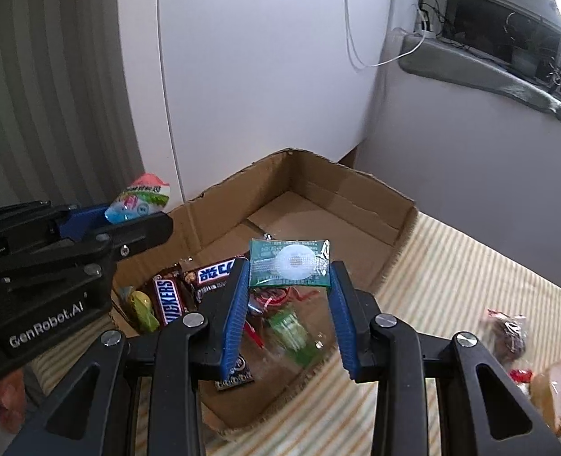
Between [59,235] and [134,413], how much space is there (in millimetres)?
106

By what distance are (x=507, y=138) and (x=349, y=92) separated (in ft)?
1.386

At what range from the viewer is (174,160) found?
259 mm

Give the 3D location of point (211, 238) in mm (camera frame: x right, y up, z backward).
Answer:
(-70, -12, -276)

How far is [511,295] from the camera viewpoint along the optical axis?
0.231 m

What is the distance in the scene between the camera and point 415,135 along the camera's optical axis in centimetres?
64.9

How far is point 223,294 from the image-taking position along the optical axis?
9.3 centimetres

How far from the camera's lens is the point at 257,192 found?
0.301m

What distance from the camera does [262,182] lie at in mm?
300

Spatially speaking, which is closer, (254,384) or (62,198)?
(254,384)

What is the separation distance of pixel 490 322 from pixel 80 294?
12.63 inches

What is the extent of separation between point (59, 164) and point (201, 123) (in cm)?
19.4

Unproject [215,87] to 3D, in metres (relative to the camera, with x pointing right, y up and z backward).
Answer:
(-0.069, 0.144, -0.255)

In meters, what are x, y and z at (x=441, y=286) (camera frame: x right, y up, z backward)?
(0.165, -0.064, -0.249)

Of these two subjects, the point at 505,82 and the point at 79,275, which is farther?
the point at 505,82

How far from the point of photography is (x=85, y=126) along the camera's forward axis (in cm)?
25.8

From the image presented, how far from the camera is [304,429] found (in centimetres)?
16.0

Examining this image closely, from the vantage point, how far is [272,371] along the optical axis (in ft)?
0.622

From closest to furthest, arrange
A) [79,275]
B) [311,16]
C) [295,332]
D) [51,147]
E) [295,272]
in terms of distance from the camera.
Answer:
[79,275]
[295,272]
[295,332]
[51,147]
[311,16]

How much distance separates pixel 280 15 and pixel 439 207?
68.5 cm

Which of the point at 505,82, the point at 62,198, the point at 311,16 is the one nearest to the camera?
the point at 62,198

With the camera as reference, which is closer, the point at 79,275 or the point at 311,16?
the point at 79,275

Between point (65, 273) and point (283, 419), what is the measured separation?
169 millimetres
